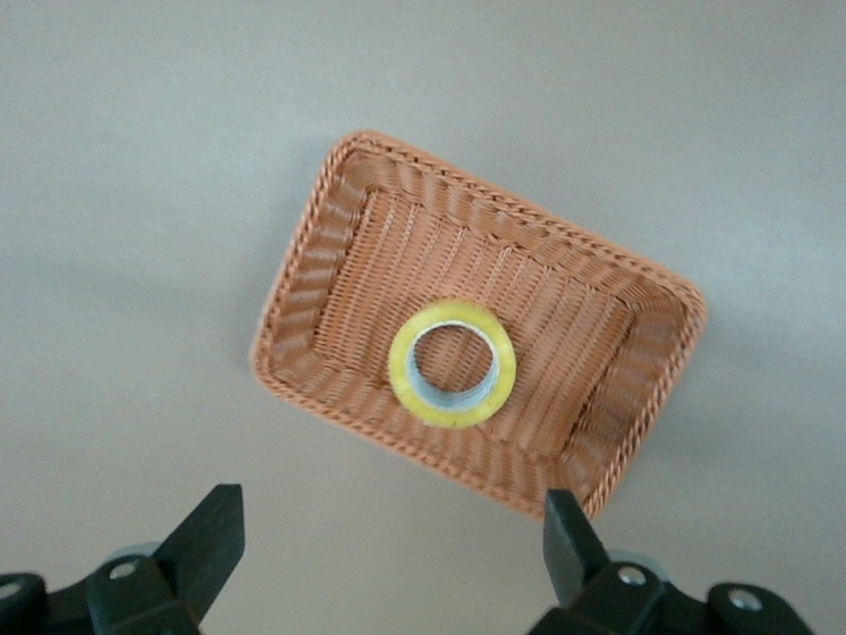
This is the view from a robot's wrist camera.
Q1. What distance lies between the wicker basket at (401, 232) and the tips of the gripper in meters? No need to be exact.
A1. about 0.35 meters

Q2. What distance lies between the tape at (442, 409) and the tips of the gripper in meters? No need to be exact.
A2. about 0.30 meters

